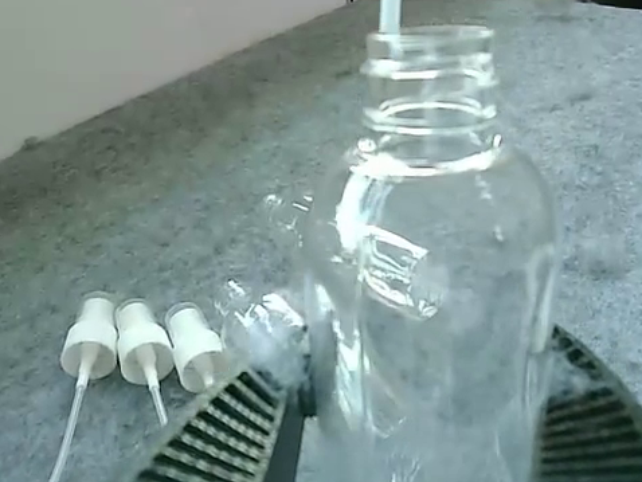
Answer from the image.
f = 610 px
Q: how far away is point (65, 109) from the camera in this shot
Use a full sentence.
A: From the viewpoint of this photo, point (65, 109) is 0.489 metres away.
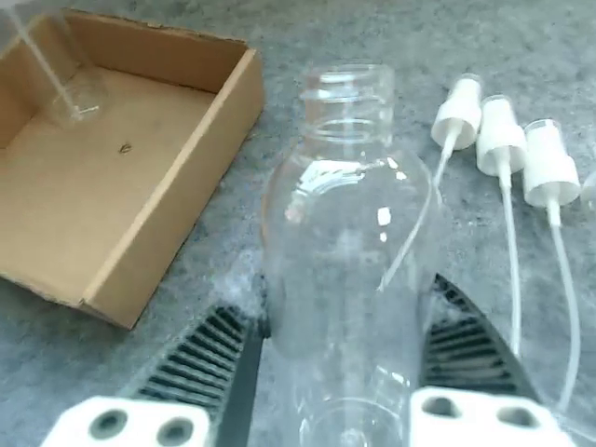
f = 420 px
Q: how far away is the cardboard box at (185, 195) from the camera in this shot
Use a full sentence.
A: From the viewpoint of this photo, the cardboard box at (185, 195) is 0.200 metres away.
